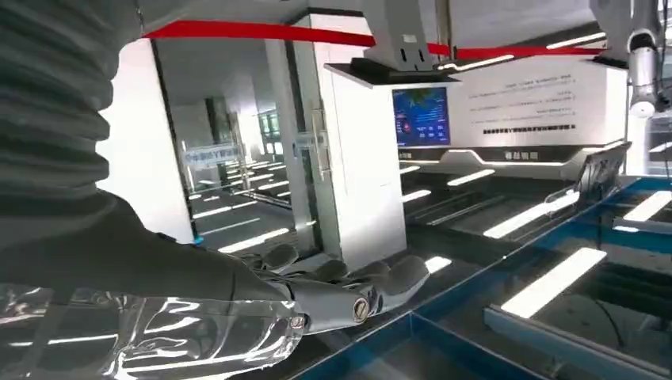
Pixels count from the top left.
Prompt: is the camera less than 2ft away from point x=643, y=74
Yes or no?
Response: No

